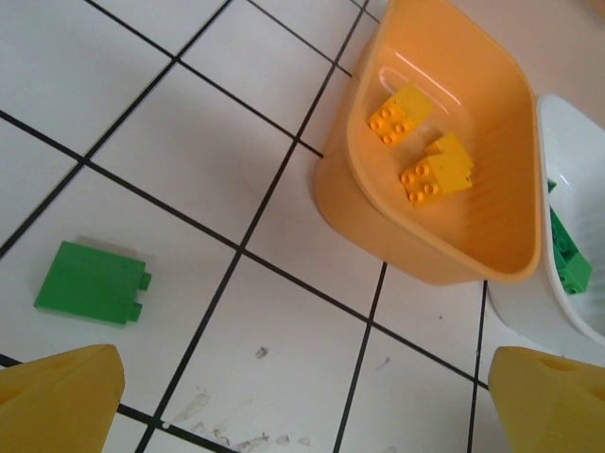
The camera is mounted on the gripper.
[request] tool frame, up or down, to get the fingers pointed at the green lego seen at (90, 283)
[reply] down
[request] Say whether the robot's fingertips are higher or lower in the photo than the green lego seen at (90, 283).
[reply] lower
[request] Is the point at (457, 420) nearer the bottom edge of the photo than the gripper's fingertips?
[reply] yes
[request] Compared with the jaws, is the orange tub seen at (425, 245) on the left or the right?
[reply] right
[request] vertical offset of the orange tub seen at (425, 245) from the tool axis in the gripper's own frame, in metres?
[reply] down 0.035 m
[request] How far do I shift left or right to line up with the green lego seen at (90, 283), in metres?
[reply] left 0.099 m
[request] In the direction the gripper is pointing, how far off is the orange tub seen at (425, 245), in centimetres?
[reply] 12.4 cm
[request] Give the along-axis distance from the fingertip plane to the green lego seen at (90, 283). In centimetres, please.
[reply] 7.3 cm
